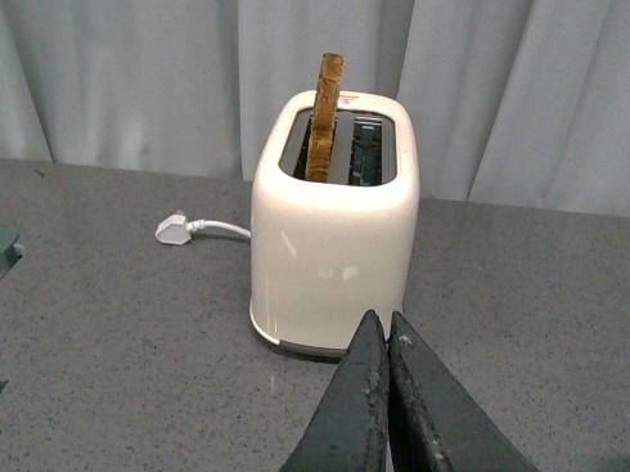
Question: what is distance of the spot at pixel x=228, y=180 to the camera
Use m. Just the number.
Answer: 0.696

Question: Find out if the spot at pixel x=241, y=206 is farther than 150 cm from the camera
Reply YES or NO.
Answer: NO.

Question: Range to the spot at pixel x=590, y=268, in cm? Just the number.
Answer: 57.0

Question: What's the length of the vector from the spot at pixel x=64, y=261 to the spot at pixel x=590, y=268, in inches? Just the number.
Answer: 22.7

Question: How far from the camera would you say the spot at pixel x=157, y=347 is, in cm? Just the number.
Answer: 44.8

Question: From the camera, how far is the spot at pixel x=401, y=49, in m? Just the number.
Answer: 0.596

